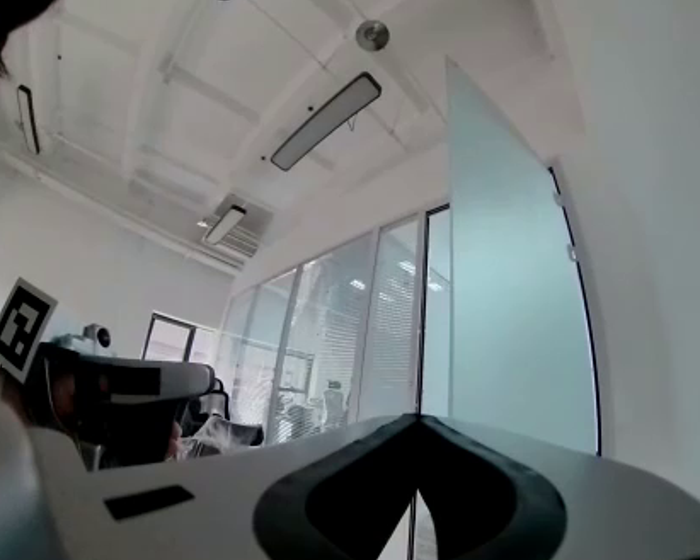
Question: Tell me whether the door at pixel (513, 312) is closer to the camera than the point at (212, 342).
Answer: yes

